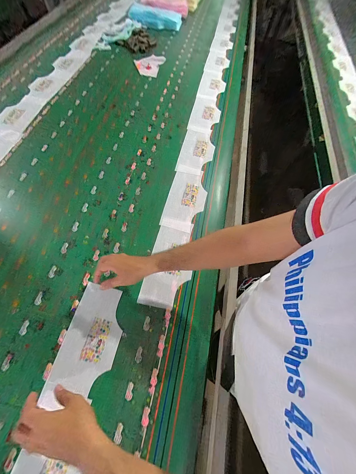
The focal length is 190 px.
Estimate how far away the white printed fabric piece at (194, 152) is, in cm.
80.6
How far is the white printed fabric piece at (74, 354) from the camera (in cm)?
49.7
